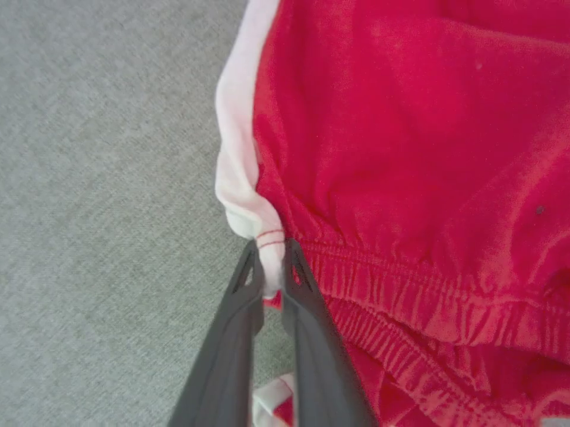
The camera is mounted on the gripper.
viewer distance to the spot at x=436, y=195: 11.6cm
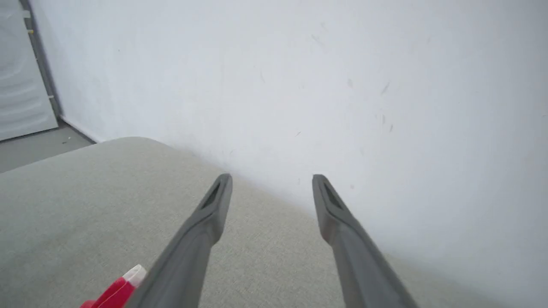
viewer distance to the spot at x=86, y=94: 96.9cm
